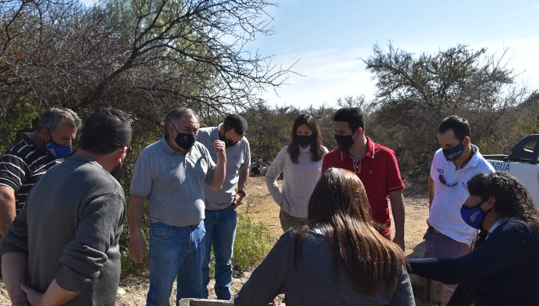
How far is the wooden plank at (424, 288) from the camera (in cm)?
353.3
